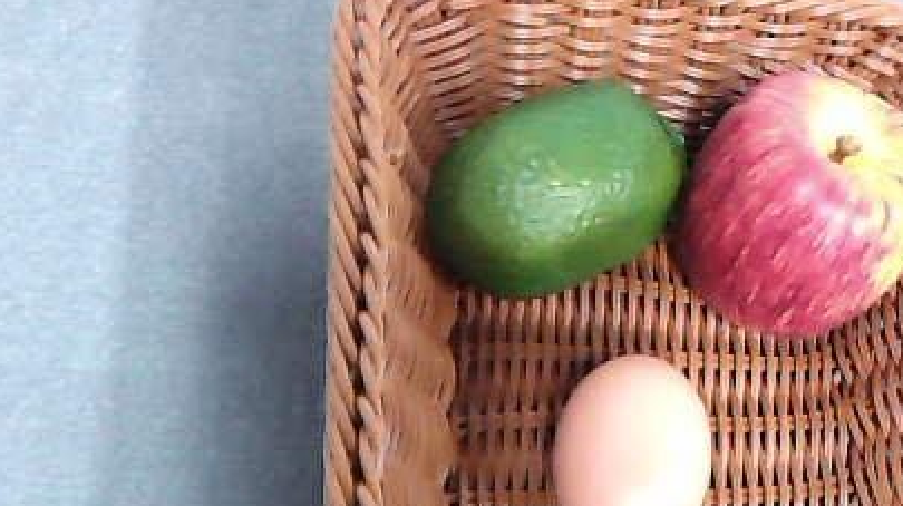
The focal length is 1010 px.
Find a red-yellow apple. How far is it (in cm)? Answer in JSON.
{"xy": [814, 188], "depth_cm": 27.1}
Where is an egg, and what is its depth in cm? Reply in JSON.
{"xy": [632, 462], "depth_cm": 26.7}
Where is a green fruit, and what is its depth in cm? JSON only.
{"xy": [556, 190], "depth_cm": 27.0}
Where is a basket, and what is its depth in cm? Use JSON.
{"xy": [888, 473], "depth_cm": 31.6}
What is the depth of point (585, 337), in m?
0.318
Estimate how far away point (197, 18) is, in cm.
33.5
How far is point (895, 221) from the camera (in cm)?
27.8
